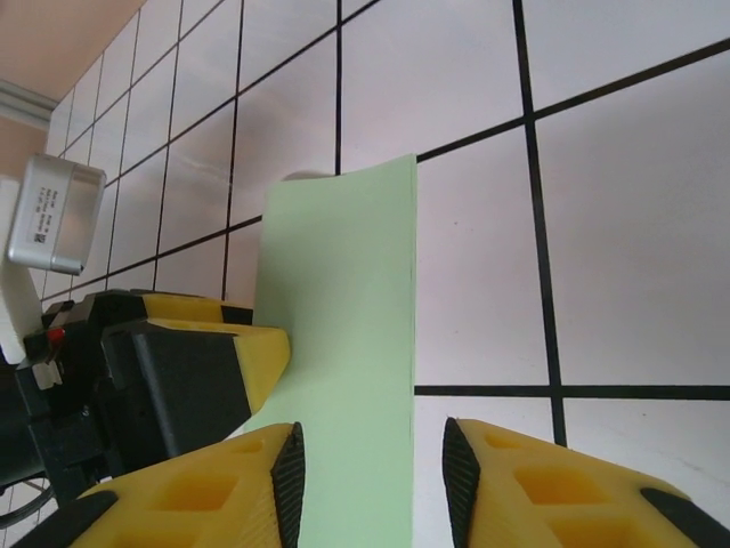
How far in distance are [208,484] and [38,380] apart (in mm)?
120

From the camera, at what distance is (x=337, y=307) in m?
0.218

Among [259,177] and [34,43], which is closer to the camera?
[259,177]

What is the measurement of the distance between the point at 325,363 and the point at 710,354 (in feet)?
0.490

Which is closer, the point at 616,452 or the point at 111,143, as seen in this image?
the point at 616,452

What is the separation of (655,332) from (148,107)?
0.448m

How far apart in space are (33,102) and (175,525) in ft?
2.794

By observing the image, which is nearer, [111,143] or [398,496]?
[398,496]

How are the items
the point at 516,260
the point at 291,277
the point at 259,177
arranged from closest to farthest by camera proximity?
the point at 516,260, the point at 291,277, the point at 259,177

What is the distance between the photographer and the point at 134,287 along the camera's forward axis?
1.242 ft

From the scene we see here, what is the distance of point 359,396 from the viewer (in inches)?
7.89

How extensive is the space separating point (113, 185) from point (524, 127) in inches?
16.66

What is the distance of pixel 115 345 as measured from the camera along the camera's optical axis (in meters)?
0.159

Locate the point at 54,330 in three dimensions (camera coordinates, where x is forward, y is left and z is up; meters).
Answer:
(0.172, 0.120, -0.020)

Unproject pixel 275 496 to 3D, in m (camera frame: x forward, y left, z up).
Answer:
(0.069, 0.014, -0.033)

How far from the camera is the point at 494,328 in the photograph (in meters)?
0.165

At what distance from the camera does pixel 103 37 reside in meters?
0.569

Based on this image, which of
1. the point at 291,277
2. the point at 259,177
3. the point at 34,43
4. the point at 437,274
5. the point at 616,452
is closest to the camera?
the point at 616,452

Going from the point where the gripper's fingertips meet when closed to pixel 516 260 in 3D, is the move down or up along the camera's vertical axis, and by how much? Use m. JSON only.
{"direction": "up", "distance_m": 0.041}

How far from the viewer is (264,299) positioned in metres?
0.257

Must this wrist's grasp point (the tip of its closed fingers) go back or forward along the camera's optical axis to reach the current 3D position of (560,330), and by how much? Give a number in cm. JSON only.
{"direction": "forward", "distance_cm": 5.7}

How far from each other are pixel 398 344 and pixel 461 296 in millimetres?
35

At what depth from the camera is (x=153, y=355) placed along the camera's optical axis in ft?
0.526

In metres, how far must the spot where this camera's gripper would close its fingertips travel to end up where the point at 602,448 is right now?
0.084

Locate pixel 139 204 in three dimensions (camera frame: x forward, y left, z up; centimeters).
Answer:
(39.7, 20.0, 6.5)

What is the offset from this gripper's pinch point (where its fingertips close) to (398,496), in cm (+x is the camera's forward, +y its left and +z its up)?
(8.7, -1.2, -5.3)

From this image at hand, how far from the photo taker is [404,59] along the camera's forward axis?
21.6 centimetres
